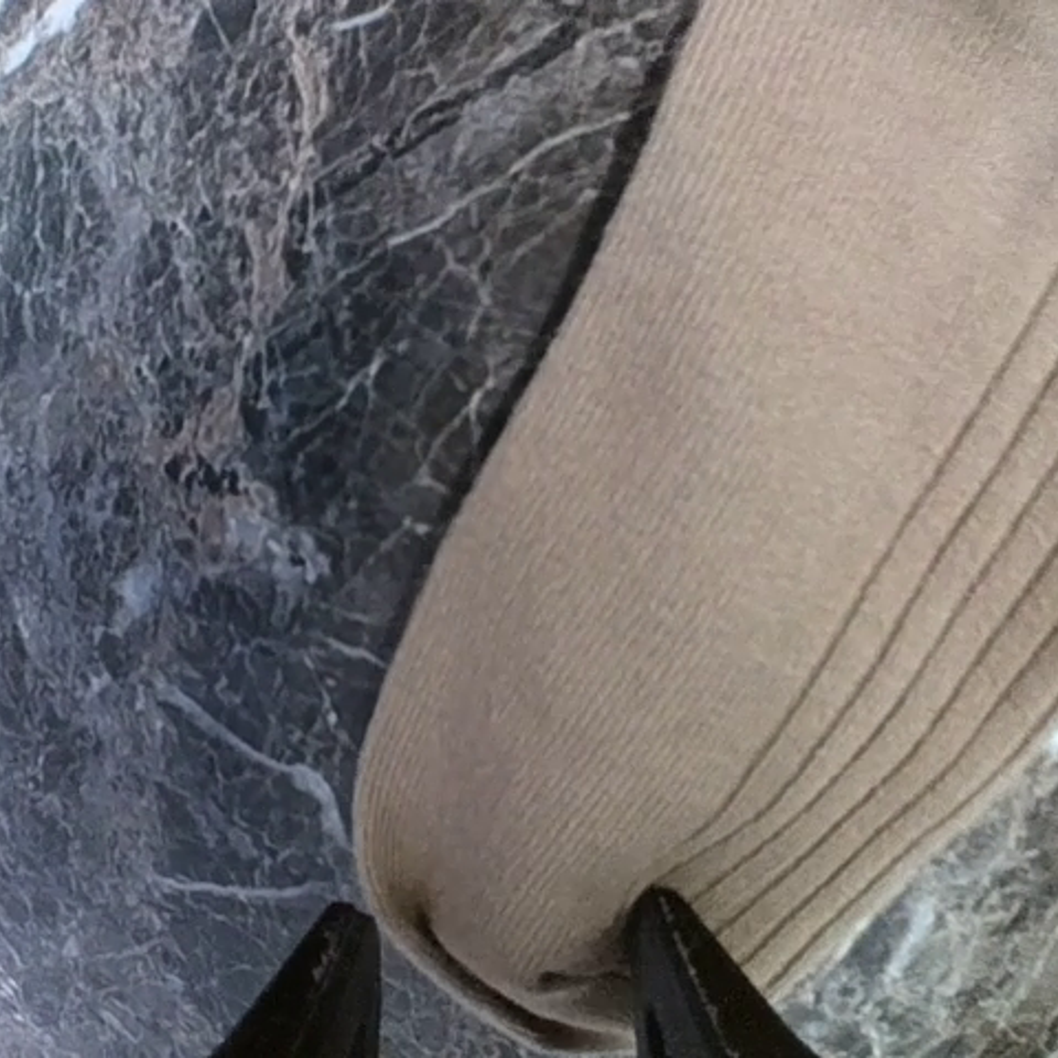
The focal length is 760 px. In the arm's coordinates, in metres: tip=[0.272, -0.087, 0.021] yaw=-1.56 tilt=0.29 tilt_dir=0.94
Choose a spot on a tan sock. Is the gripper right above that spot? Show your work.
Tan sock: pixel (847, 472)
Going straight down, the gripper lands at: (509, 922)
Gap right in the image ≈ 0.037 m
Gap up in the image ≈ 0.063 m
Image right, in the arm's axes = (cos(yaw), sin(yaw)) = (cos(-1.56), sin(-1.56)) = (0.011, -1.000)
Image up, in the arm's axes = (-sin(yaw), cos(yaw)) = (1.000, 0.011)
Move = gap right · image right + gap up · image up = 0.037 · (0.011, -1.000) + 0.063 · (1.000, 0.011) = (0.063, -0.036) m
New position = tip + move = (0.272, -0.087) + (0.063, -0.036) = (0.335, -0.123) m
Distance to move = √(0.063² + (-0.036)²) = 0.073 m
Lined up (within 0.02 m)? 0.073 ≥ 0.02, so no
